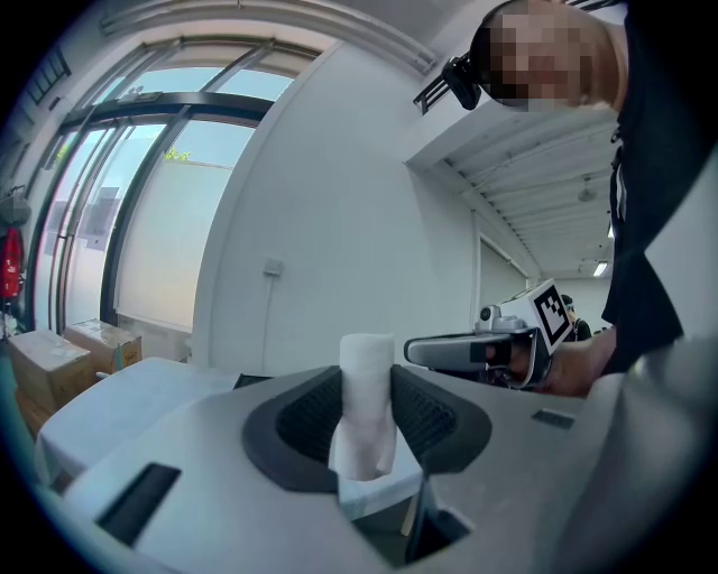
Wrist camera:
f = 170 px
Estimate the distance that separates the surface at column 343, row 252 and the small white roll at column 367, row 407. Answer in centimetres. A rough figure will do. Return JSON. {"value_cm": 98}
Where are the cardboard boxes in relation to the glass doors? In front of the glass doors
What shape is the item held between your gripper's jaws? It is roughly cylindrical.
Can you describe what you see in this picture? A gripper holds a rolled white item in a white-walled room with large glass doors, while a person in dark clothing stands on the right near another gripper-like device.
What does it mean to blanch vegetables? Boil them briefly, then cool them in ice water
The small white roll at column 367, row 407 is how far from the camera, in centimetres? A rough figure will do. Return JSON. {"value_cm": 8}
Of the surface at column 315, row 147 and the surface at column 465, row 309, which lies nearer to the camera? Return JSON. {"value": "surface at column 315, row 147"}
